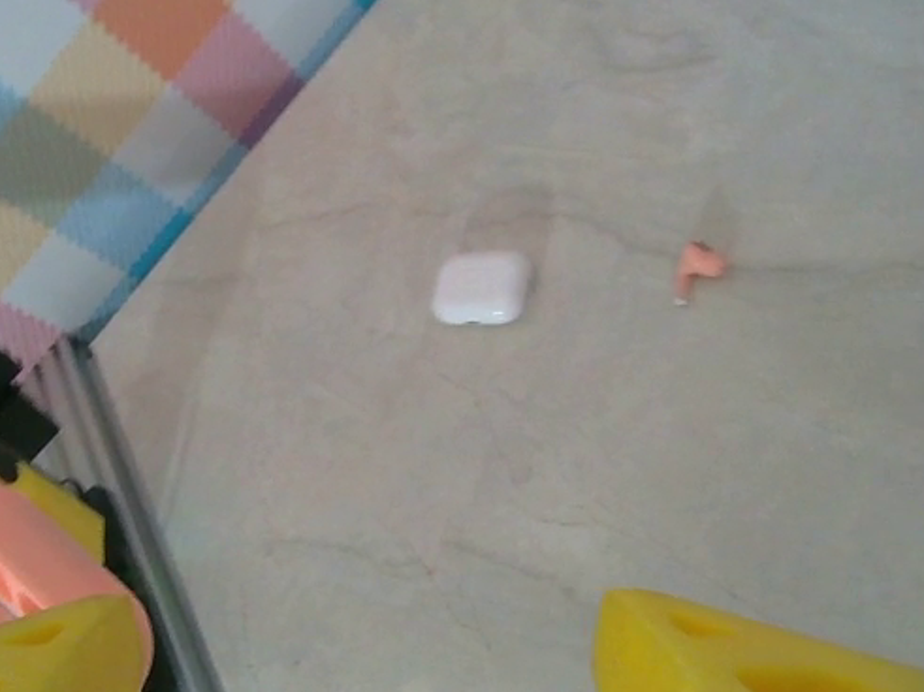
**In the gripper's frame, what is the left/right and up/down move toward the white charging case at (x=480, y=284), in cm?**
It's 7.1 cm right and 8.1 cm down in the gripper's frame.

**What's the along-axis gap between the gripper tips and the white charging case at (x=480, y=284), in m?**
0.332 m from the fingertips.

